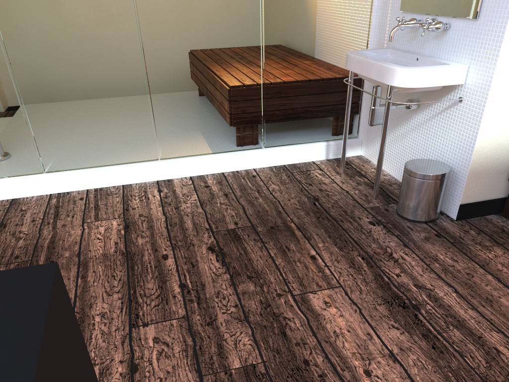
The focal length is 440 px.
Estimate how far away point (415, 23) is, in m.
2.092
